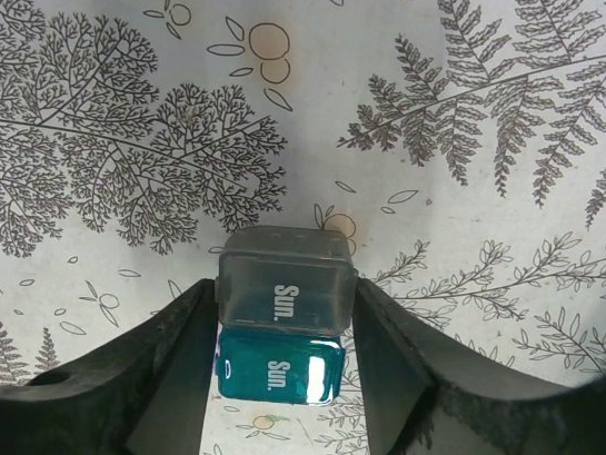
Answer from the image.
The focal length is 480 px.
1. How far is the teal container seen at (276, 366) from the grey container seen at (288, 280)?
0.025 m.
2. In this image, which is closer: the point at (92, 70) or the point at (51, 223)?
The point at (92, 70).
3. What distance separates the teal container seen at (276, 366) from the camera?
0.136 m.
